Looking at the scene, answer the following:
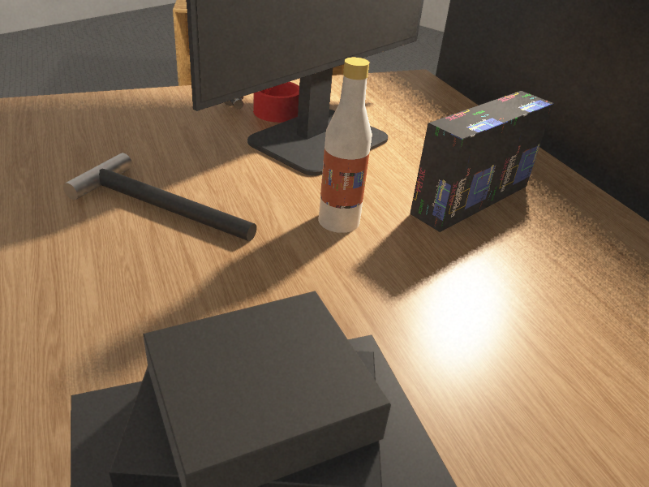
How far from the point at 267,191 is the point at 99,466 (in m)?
0.55

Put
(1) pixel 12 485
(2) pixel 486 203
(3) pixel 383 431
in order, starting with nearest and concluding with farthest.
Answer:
1. (3) pixel 383 431
2. (1) pixel 12 485
3. (2) pixel 486 203

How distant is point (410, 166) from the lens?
971mm

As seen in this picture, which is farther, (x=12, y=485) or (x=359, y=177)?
(x=359, y=177)

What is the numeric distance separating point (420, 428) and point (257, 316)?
14.5 centimetres

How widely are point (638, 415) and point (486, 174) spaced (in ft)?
1.24

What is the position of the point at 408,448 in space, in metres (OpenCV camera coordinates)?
(0.058, 0.142, 0.396)

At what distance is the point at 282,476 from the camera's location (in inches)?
12.84

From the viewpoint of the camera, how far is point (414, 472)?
0.38 meters

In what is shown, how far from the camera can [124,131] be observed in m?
0.99

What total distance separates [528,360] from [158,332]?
429 millimetres

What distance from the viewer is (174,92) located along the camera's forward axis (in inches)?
45.32

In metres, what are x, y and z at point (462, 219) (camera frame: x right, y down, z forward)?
(0.205, -0.036, 0.845)

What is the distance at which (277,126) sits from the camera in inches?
40.82

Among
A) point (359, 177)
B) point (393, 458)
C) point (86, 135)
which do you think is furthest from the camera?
point (86, 135)

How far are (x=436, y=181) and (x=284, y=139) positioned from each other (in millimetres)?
323

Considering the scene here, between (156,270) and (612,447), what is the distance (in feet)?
1.74

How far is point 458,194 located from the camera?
0.80 m

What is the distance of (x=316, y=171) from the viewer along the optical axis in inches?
36.04

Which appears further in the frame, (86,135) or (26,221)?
(86,135)

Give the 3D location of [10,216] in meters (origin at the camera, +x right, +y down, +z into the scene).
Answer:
(-0.423, -0.037, 0.767)

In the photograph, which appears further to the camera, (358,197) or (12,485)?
(358,197)

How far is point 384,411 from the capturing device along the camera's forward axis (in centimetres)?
33.4
